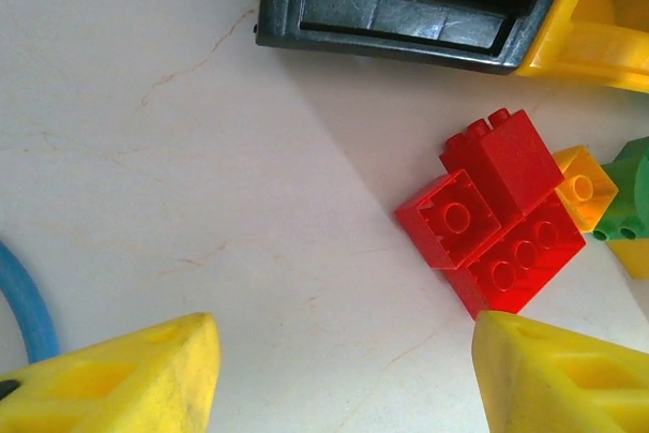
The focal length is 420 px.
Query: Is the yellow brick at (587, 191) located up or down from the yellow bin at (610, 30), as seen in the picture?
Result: down
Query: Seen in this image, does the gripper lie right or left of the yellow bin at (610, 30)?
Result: left
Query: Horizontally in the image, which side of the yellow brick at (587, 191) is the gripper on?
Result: left
